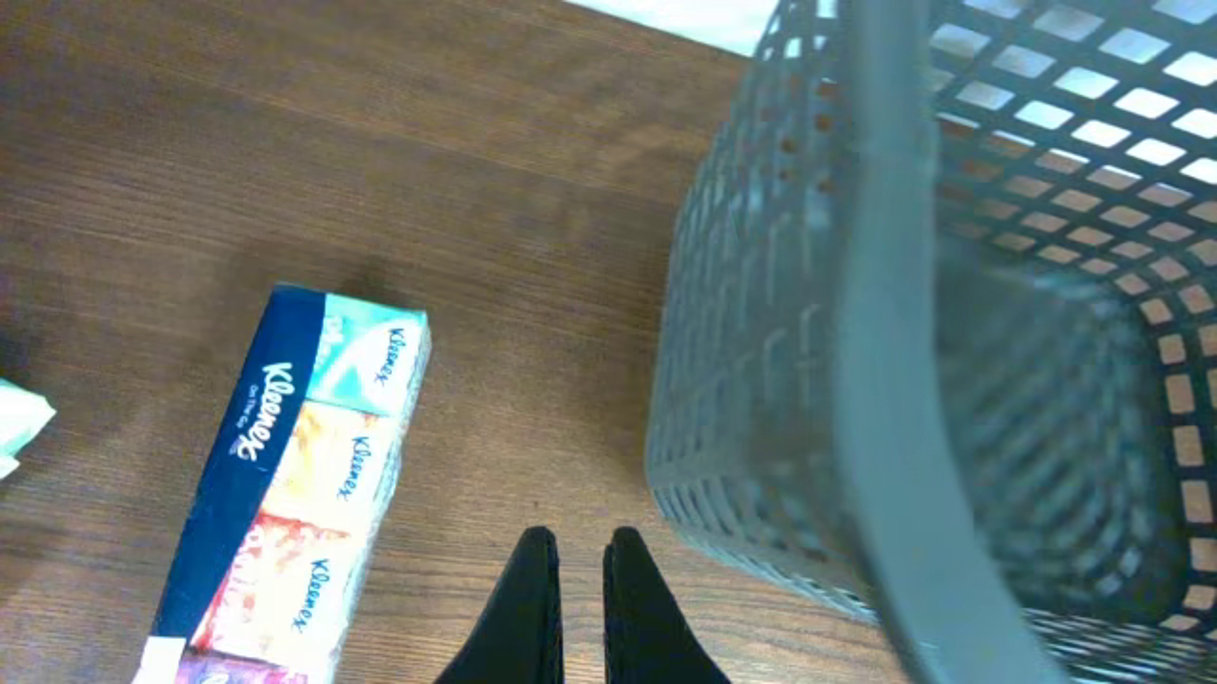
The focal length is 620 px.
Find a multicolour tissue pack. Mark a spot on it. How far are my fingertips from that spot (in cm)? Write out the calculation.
Where the fingertips would meet: pixel (603, 562), depth: about 9.5 cm
Multicolour tissue pack: pixel (297, 483), depth: about 26.9 cm
Ahead = object depth - fingertip depth = 26.9 - 9.5 = 17.4 cm
Right of the fingertips: about -13.6 cm
Down from the fingertips: about 2.8 cm
Total distance = sqrt(ahead^2 + right^2 + down^2) = sqrt(17.4^2 + (-13.6)^2 + 2.8^2) = 22.3 cm
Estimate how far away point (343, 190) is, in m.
0.37
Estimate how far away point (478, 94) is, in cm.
41.2
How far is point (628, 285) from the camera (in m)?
0.40
